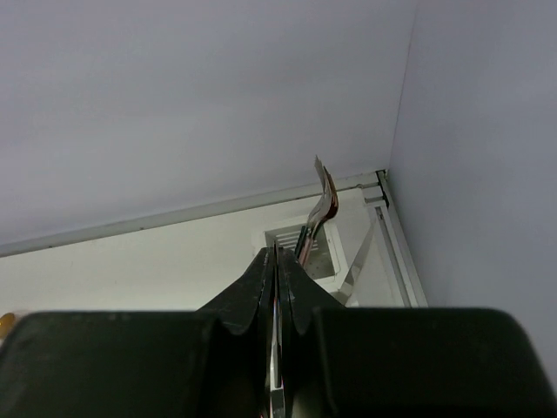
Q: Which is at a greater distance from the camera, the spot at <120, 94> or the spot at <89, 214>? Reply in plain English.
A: Out of the spot at <120, 94> and the spot at <89, 214>, the one further from the camera is the spot at <89, 214>.
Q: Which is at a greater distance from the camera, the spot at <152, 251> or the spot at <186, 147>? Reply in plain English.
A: Out of the spot at <152, 251> and the spot at <186, 147>, the one further from the camera is the spot at <152, 251>.
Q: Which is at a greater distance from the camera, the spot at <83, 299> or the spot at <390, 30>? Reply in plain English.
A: Out of the spot at <83, 299> and the spot at <390, 30>, the one further from the camera is the spot at <83, 299>.
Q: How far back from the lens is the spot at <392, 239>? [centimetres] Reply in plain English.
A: Measured from the camera, the spot at <392, 239> is 55.9 cm away.
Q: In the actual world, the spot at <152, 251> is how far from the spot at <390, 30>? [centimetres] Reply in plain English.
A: From the spot at <152, 251> to the spot at <390, 30> it is 48.9 cm.
